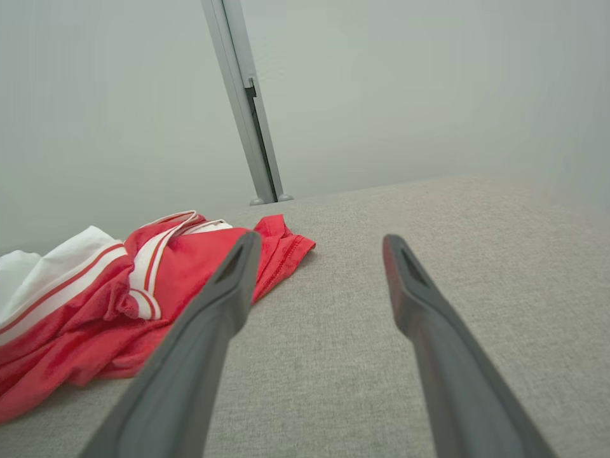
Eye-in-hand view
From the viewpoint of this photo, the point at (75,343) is 8.6 inches away.
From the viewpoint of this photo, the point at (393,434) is 6.5 inches away.
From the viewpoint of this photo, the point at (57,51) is 23.9 inches away.
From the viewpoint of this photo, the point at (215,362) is 2.8 inches away.
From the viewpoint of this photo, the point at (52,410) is 8.4 inches away.
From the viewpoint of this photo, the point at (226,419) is 7.4 inches away.
